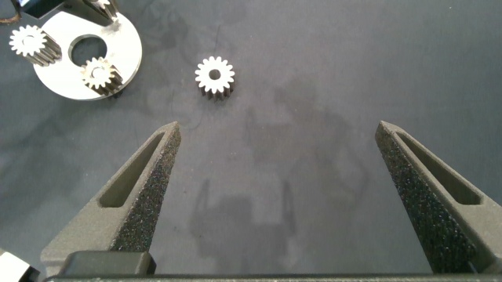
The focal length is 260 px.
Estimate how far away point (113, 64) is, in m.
0.34
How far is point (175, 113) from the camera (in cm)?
34.2
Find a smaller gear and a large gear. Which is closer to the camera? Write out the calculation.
Smaller gear: pixel (102, 78), depth ≈ 30.9 cm
Large gear: pixel (215, 74), depth ≈ 34.1 cm
Compare the depths: 30.9 < 34.1
Closer to the camera: smaller gear
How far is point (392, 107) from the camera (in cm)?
37.1
